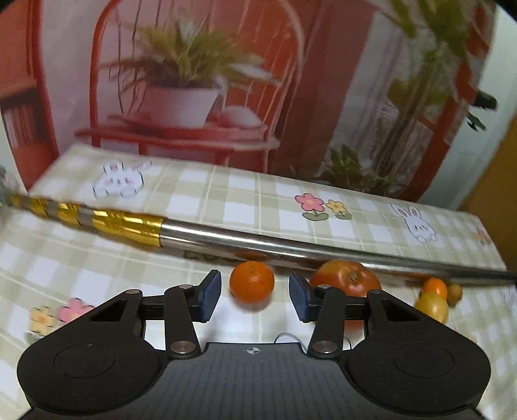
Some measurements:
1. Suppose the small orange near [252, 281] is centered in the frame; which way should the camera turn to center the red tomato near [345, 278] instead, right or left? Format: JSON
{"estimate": "right"}
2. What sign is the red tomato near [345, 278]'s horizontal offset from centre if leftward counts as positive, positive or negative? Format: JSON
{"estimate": "negative"}
